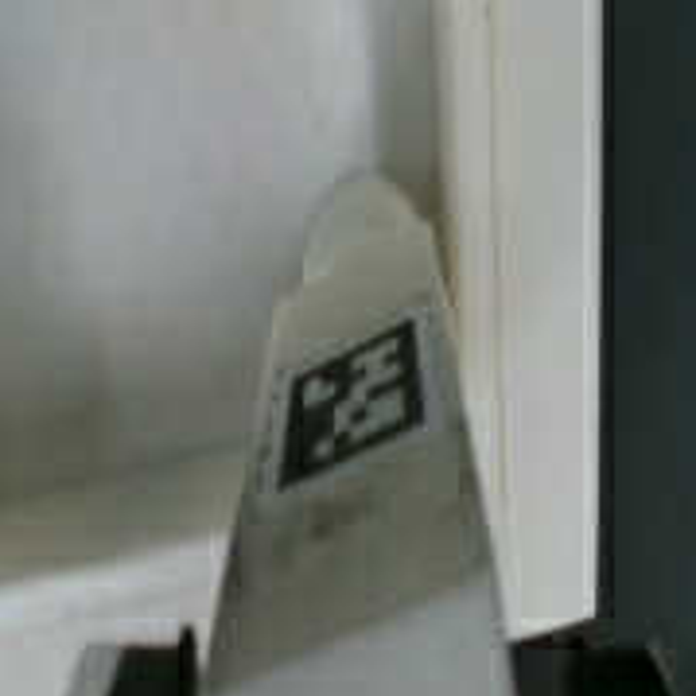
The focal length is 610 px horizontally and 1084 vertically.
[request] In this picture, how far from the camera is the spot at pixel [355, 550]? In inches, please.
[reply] 2.7 inches
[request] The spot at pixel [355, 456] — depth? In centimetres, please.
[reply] 8.1 centimetres
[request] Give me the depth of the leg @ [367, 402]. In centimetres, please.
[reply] 8.8 centimetres
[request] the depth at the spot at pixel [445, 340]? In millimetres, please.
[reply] 93 millimetres
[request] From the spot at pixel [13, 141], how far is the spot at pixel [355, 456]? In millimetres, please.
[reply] 110 millimetres
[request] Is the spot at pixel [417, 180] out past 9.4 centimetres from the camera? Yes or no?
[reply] Yes
